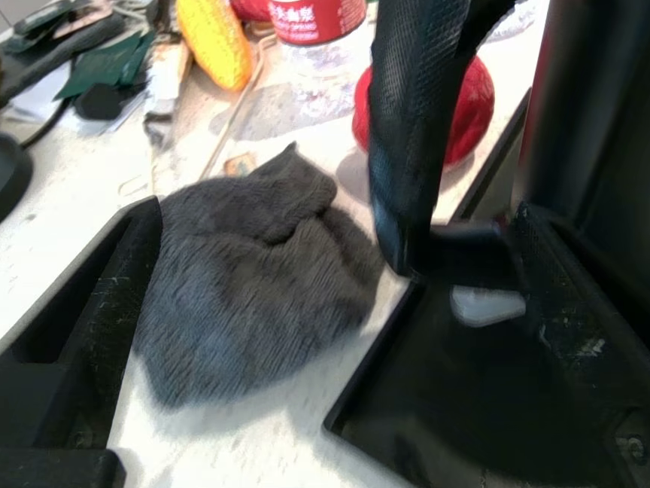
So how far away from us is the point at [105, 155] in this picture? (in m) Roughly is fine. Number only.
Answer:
0.40
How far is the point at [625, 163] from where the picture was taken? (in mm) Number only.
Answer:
131
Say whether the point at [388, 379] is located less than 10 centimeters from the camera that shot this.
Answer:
Nope.
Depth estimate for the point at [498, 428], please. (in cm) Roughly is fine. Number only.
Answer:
22
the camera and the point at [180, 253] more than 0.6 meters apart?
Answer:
Nope.
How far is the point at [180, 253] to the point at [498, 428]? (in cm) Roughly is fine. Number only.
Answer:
17
